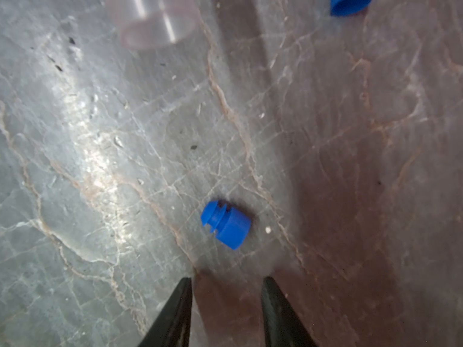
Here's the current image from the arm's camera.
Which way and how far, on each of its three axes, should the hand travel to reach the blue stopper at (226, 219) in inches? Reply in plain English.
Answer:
Roughly 0.0 inches right, 1.3 inches up and 0.3 inches forward.
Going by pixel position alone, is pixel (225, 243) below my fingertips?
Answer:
No.
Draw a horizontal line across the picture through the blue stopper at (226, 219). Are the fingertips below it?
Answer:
Yes.
